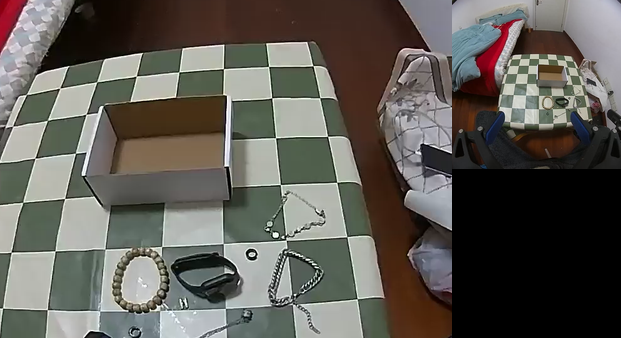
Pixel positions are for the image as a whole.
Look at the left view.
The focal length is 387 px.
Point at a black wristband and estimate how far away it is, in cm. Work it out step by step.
Position in the image: (207, 278)
Edge pixels: (188, 290), (222, 257)
Size in pixels = sqrt((222 - 188)^2 + (290 - 257)^2) = 47 px
Real size ≈ 5.6 cm
Depth = focal length * real size / size in pixels = 387 * 5.6 / 47 = 46.1 cm
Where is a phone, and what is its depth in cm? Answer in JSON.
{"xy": [449, 163], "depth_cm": 83.4}
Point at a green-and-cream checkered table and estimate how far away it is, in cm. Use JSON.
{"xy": [55, 252], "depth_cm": 44.4}
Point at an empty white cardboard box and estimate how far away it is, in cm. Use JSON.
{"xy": [162, 182], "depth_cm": 44.1}
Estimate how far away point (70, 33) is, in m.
1.349
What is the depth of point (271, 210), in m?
0.485
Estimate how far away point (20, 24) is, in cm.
66.7
